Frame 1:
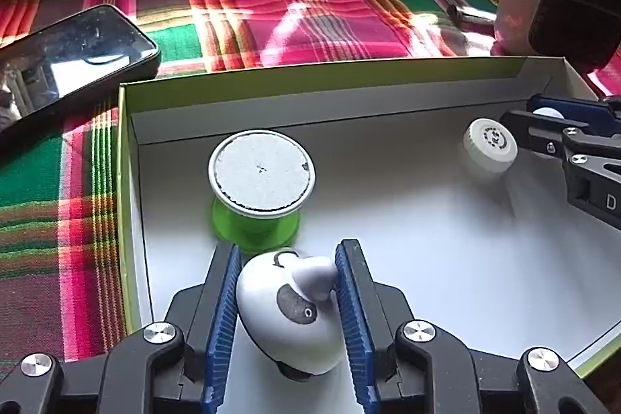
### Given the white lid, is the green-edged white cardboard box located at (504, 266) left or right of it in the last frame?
right

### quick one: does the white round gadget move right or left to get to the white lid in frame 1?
left

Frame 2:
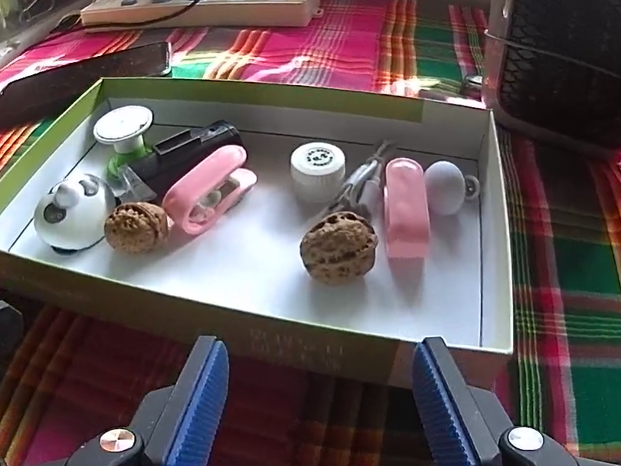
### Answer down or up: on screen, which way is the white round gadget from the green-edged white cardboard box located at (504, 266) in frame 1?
up

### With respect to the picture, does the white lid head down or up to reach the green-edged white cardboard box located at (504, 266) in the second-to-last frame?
down

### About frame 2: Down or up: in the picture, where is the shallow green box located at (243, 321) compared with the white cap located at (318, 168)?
down

